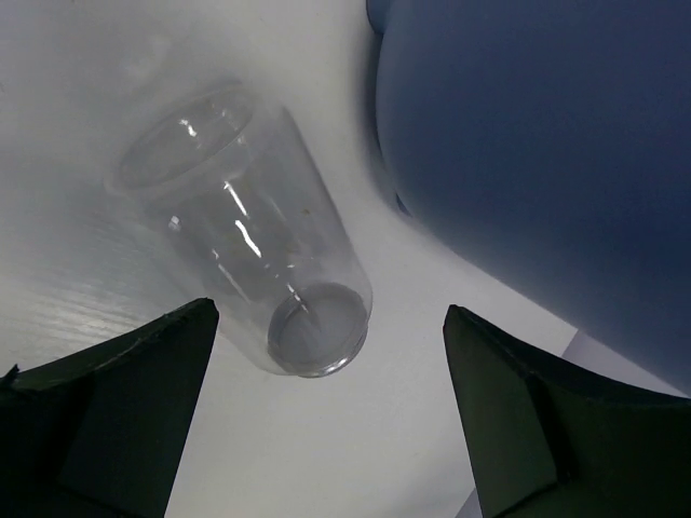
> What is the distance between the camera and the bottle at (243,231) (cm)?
21
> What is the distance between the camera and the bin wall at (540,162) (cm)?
14
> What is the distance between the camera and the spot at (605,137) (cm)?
12
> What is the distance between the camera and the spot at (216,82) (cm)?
17
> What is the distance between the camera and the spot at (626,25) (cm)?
11
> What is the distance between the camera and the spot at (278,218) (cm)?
22
